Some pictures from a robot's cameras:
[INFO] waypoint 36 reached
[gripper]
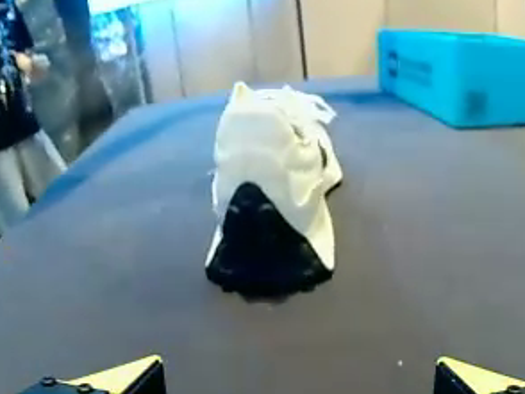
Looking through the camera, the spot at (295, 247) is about 237mm away.
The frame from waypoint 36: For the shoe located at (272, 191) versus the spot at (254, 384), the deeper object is the shoe located at (272, 191).
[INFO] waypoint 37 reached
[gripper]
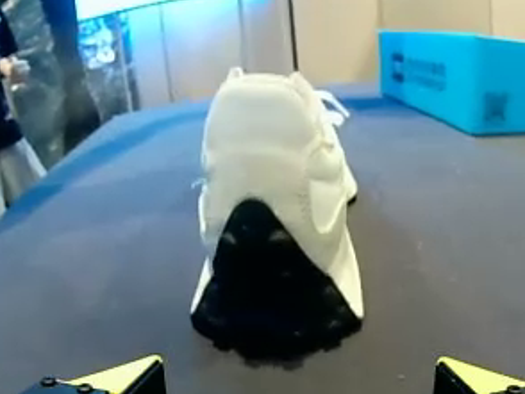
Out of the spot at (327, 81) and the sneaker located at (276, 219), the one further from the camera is the spot at (327, 81).
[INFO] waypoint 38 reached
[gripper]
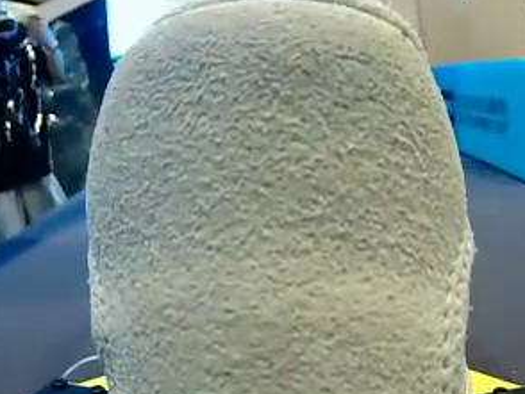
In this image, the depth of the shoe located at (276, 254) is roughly 52mm.
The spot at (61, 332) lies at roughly 200mm from the camera.
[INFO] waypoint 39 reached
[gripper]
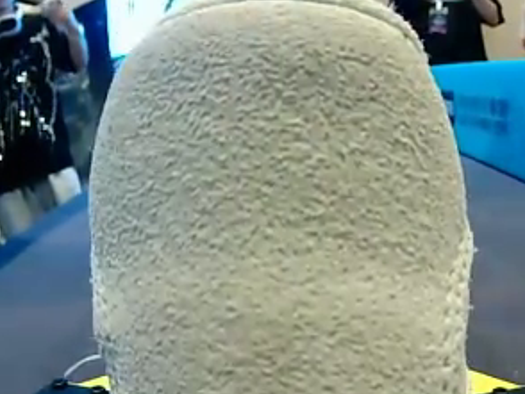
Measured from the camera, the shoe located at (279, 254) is 52mm away.
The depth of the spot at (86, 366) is 166mm.
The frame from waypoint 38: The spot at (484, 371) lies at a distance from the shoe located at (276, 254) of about 132mm.
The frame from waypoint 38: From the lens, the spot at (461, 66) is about 474mm away.
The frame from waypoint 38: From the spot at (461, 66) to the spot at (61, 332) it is 569mm.
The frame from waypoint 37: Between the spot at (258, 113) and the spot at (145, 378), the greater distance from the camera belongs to the spot at (258, 113).
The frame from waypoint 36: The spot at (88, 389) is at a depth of 80mm.
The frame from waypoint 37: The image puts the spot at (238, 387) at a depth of 156mm.
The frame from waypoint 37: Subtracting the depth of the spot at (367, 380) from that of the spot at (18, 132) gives 1127mm.
